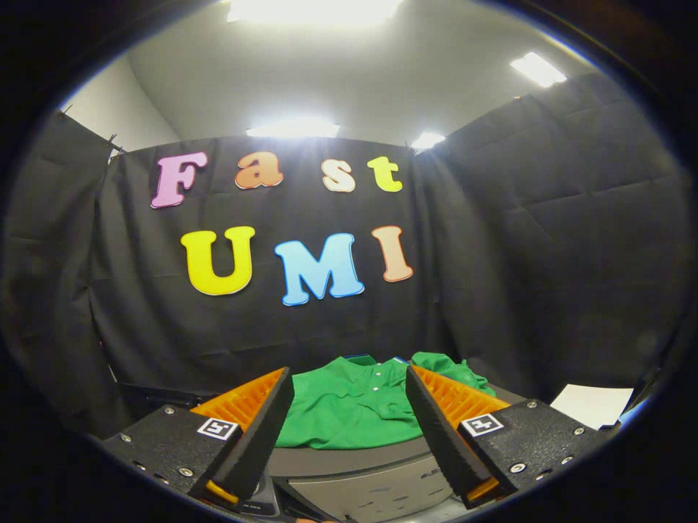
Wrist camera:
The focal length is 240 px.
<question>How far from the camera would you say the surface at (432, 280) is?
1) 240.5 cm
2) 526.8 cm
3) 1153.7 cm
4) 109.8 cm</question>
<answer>4</answer>
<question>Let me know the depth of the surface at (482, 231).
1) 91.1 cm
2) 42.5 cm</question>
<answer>1</answer>
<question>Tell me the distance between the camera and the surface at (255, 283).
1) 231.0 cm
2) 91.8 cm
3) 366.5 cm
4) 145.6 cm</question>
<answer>2</answer>
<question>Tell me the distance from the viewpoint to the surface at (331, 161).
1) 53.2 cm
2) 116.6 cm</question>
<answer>2</answer>
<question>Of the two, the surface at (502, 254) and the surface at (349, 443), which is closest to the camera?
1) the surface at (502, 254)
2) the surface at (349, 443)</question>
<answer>2</answer>
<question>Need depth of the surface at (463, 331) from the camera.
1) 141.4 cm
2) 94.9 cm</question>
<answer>2</answer>
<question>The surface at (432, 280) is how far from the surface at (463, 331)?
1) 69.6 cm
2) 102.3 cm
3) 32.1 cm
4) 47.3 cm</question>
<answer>3</answer>
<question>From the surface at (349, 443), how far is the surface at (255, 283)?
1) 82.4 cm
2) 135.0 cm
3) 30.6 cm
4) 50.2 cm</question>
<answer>1</answer>
